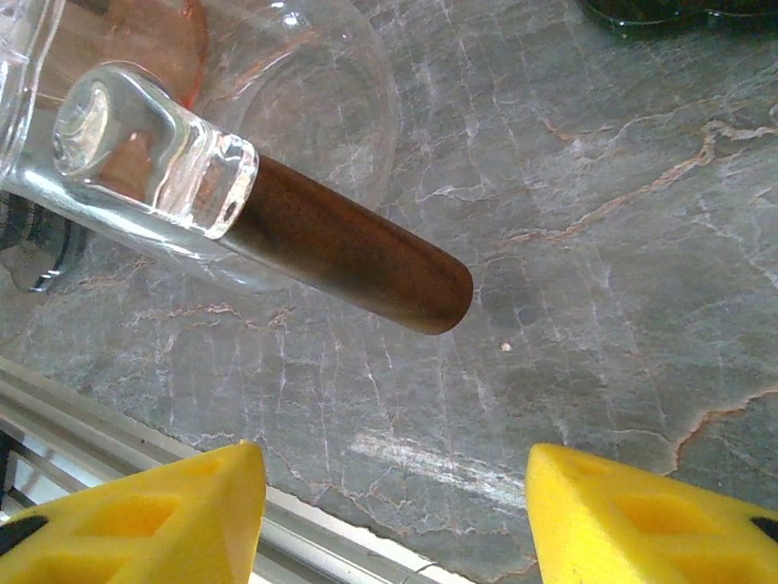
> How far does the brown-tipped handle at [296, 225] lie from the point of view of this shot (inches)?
around 3.6in
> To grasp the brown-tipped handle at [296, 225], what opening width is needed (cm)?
around 2.0cm
